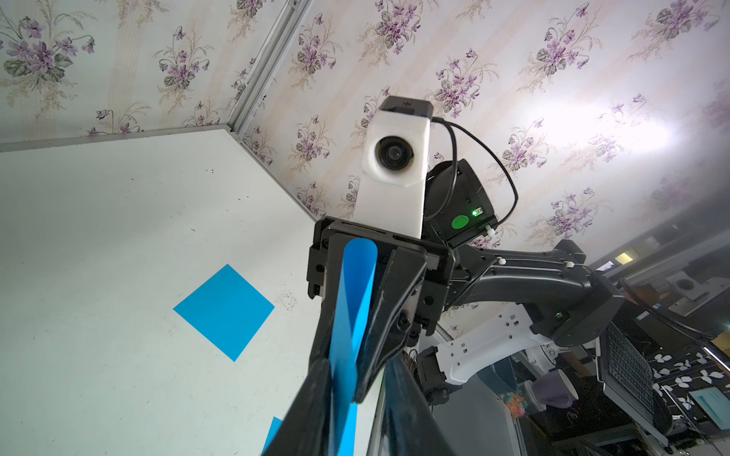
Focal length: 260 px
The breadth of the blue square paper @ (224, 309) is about 11.9 cm.
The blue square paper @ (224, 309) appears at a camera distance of 43.6 cm.
